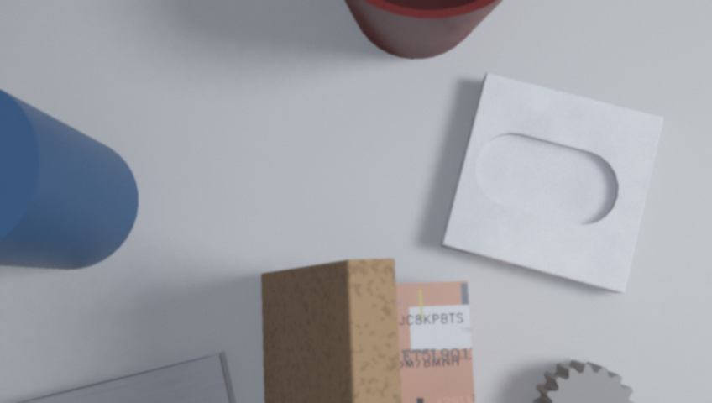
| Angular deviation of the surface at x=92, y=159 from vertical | 0° |
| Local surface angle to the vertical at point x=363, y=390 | 67° |
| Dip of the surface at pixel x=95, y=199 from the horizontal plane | 90° |
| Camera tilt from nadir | 7° |
